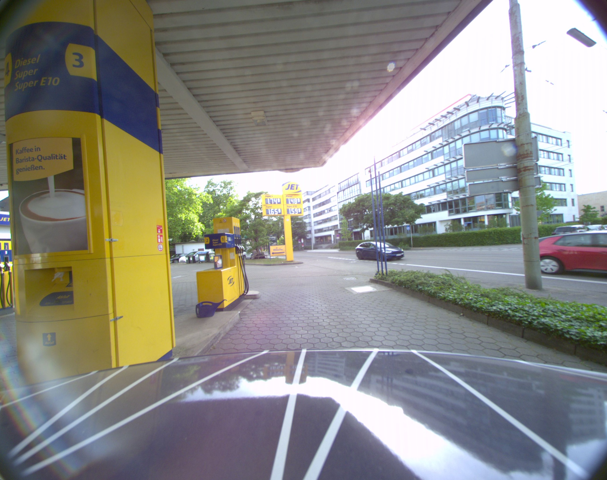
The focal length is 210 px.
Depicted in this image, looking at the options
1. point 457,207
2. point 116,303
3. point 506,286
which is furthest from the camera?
point 457,207

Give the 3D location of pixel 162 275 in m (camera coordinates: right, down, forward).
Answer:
(-1.79, 0.42, 2.68)

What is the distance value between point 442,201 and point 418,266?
29.0m

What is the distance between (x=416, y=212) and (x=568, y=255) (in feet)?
83.3

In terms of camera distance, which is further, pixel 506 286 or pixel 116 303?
pixel 506 286

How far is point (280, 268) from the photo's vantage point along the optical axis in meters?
17.7

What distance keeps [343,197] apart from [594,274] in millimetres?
56703

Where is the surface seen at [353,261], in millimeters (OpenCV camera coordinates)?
(4541, 1790, 19821)

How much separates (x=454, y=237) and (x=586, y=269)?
21.8 meters

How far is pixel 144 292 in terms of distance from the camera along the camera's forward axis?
240 cm

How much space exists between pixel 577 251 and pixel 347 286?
26.6ft

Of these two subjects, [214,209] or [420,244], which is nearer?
[420,244]

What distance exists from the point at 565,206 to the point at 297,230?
59.1 meters

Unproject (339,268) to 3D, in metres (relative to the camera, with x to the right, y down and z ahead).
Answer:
(2.45, 1.87, 15.05)

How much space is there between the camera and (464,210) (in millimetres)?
35275

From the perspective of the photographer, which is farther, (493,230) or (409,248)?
(409,248)

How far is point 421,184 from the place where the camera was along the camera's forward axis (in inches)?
1555

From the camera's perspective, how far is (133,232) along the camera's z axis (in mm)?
2306

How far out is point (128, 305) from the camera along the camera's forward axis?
2.17m

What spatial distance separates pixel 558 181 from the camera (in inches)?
1694

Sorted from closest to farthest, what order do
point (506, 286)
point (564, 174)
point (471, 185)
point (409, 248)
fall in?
1. point (471, 185)
2. point (506, 286)
3. point (409, 248)
4. point (564, 174)

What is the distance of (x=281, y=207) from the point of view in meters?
20.7

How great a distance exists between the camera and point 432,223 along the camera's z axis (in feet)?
142
